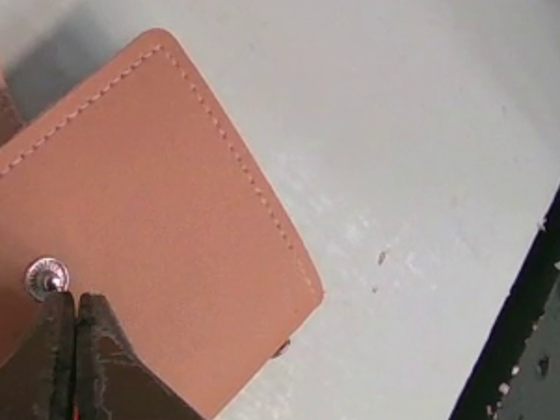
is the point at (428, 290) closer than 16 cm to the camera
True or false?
False.
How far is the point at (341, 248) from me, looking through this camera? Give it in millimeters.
~225 mm.
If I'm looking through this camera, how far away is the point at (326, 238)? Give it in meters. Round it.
~0.22 m.
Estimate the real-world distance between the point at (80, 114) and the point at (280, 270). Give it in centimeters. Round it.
~6 cm.
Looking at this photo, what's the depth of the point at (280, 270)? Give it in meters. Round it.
~0.18 m.
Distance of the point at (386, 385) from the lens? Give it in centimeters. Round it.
~24 cm.
